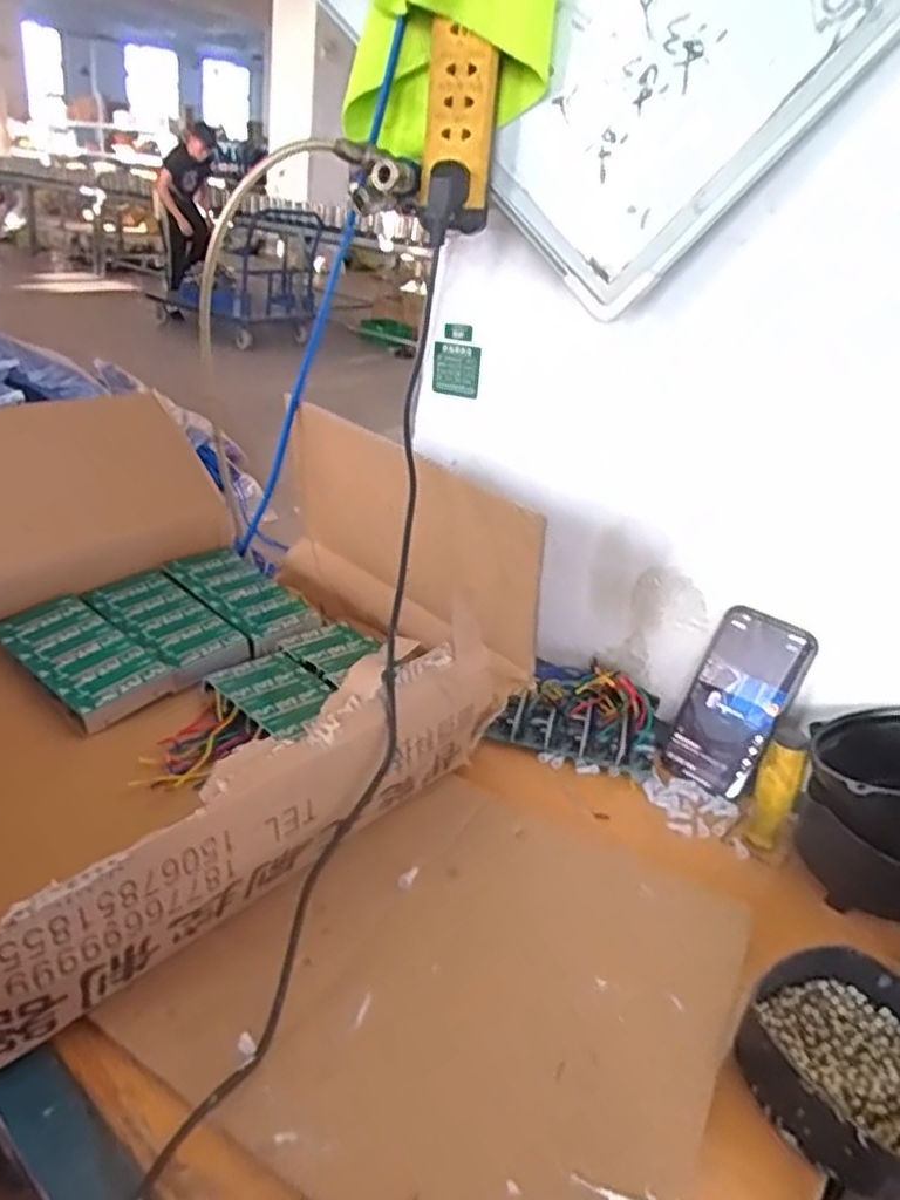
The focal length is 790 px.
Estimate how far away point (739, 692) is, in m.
0.700
